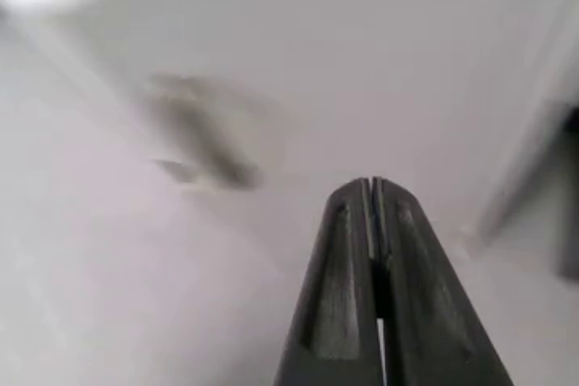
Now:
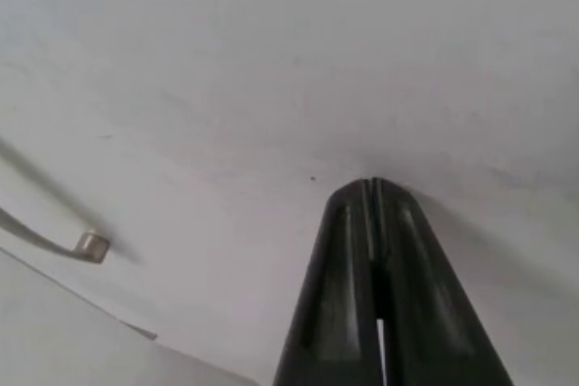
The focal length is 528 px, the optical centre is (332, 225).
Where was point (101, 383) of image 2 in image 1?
[145, 228]
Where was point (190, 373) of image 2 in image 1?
[221, 213]
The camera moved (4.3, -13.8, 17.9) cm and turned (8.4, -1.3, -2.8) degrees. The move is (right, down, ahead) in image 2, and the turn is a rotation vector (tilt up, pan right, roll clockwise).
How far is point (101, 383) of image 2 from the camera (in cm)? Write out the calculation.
In image 1: (145, 228)
Lens distortion: small
With the camera's turn undone = (145, 228) rotated by (-8.4, 1.3, 2.8) degrees = (155, 297)
Shift in y = 297 − 383 = -86 px
Pixels from centre = 297 − 225 = 72 px
Depth = (focal length × move down − pixels from centre × move ahead) / shift = (528 × (-13.8) − 72 × 17.9) / (-86) = (-7286.4 − 1288.8) / (-86) = -8575.2 / (-86) = 99.7 cm
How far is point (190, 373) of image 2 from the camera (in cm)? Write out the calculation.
In image 1: (221, 213)
Lens distortion: small
With the camera's turn undone = (221, 213) rotated by (-8.4, 1.3, 2.8) degrees = (232, 285)
Shift in y = 285 − 373 = -88 px
Pixels from centre = 285 − 225 = 60 px
Depth = (focal length × move down − pixels from centre × move ahead) / shift = (528 × (-13.8) − 60 × 17.9) / (-88) = (-7286.4 − 1074) / (-88) = -8360.4 / (-88) = 95.0 cm
